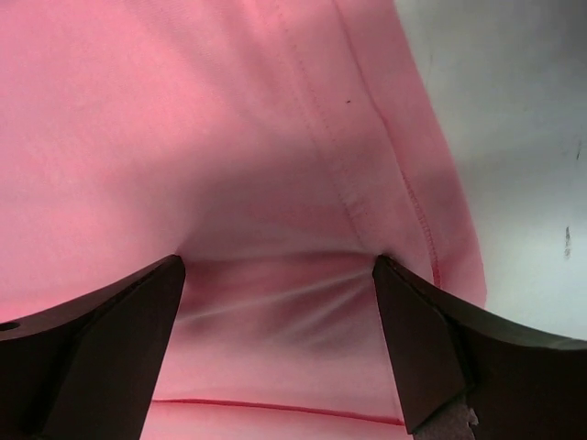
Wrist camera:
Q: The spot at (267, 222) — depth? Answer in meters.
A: Around 0.140 m.
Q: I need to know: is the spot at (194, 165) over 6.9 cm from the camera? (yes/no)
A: Yes.
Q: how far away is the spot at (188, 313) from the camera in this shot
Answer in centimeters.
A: It's 16.2 cm away.
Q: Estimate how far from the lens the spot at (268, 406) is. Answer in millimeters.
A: Roughly 186 mm.
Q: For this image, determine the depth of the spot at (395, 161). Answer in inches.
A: 5.2 in, roughly.
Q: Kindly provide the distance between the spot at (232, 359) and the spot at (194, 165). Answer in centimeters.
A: My estimate is 9.6 cm.
